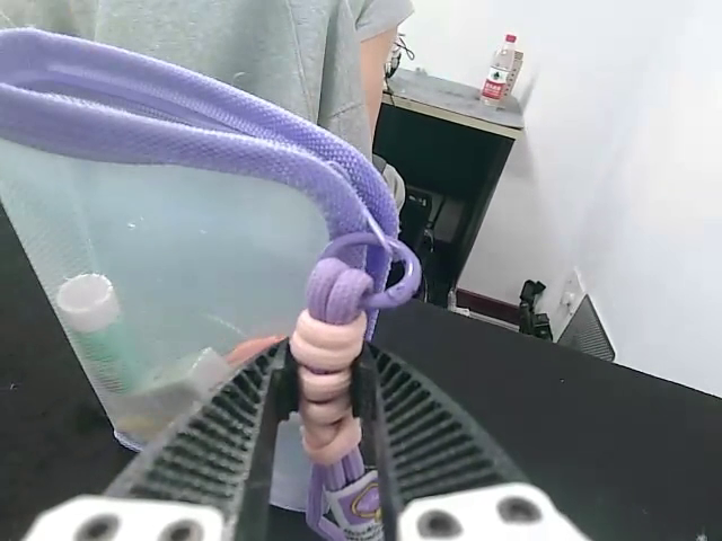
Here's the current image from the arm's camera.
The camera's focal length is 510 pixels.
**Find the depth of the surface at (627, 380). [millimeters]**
About 384 millimetres

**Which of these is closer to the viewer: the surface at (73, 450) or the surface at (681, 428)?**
The surface at (73, 450)

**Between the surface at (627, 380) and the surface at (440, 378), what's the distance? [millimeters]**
About 154 millimetres

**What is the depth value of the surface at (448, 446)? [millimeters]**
About 92 millimetres

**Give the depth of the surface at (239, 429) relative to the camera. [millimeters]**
About 96 millimetres

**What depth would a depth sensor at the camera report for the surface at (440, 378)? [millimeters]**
About 341 millimetres

